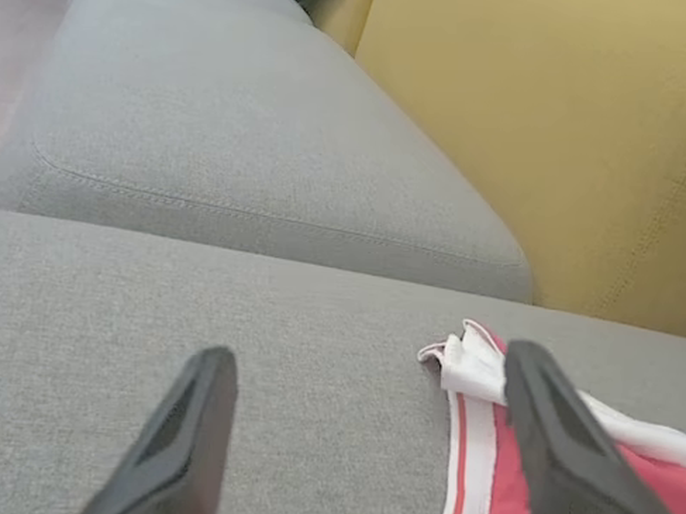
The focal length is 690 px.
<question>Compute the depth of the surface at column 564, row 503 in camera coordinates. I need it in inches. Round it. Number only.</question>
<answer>3</answer>
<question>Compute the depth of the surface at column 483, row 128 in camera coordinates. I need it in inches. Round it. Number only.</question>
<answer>40</answer>
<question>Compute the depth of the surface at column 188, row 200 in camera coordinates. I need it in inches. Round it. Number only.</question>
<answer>24</answer>
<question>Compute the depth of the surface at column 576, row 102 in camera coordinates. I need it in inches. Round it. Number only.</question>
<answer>33</answer>
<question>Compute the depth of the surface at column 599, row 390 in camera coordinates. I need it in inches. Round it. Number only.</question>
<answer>17</answer>
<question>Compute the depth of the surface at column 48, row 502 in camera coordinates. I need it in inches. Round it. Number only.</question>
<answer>9</answer>
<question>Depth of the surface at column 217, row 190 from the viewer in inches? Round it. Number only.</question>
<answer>25</answer>
